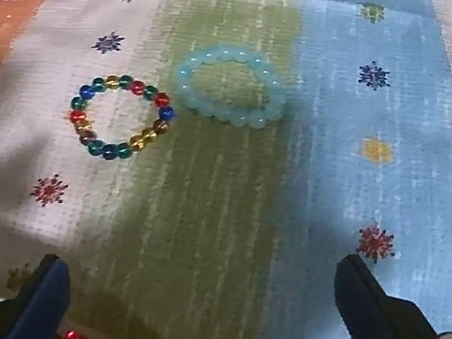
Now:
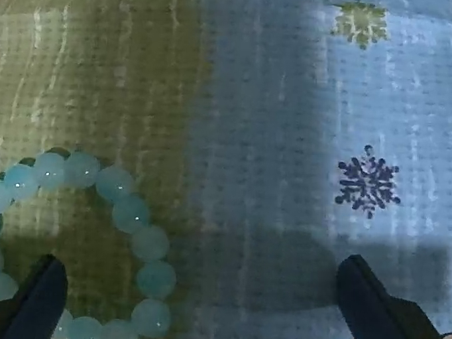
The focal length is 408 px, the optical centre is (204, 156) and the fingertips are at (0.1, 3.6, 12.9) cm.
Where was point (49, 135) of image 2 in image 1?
[223, 41]
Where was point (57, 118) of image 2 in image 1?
[228, 35]
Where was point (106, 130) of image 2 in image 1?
[251, 43]
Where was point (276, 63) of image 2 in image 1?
[332, 25]
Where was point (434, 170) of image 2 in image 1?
[407, 74]
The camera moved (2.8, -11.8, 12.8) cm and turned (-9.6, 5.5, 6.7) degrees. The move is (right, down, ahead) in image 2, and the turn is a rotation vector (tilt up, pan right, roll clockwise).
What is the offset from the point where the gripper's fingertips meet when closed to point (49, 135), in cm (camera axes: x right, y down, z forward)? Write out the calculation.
In image 1: (223, 41)
Lens distortion: small
Corrected for the turn = (223, 41) rotated by (9.6, -5.5, -6.7) degrees = (165, -37)
Parallax in y = -37 - 135 = -172 px
Pixels from centre = -37 - 156 = -193 px
Depth = (focal length * move down - pixels from centre * move ahead) / parallax = (408 * (-11.8) - (-193) * 12.8) / (-172) = (-4814.4 - (-2470.4)) / (-172) = -2344 / (-172) = 13.6 cm
Right of the camera ≈ -5.5 cm
Down from the camera ≈ -0.8 cm
From the fingertips = (right, down, depth) - fingertips = (-5.5, -0.8, 13.6) - (0.1, 3.6, 12.9) = (-5.6, -4.4, 0.7) cm
Between the fingers? no
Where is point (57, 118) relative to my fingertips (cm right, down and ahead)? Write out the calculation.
In image 1: (228, 35)
Lens distortion: small
Corrected for the turn = (228, 35) rotated by (9.6, -5.5, -6.7) degrees = (170, -44)
Parallax in y = -44 - 118 = -162 px
Pixels from centre = -44 - 156 = -200 px
Depth = (focal length * move down - pixels from centre * move ahead) / parallax = (408 * (-11.8) - (-200) * 12.8) / (-162) = (-4814.4 - (-2560)) / (-162) = -2254.4 / (-162) = 13.9 cm
Right of the camera ≈ -5.2 cm
Down from the camera ≈ -1.4 cm
From the fingertips = (right, down, depth) - fingertips = (-5.2, -1.4, 13.9) - (0.1, 3.6, 12.9) = (-5.3, -5.0, 1.0) cm
Between the fingers? no
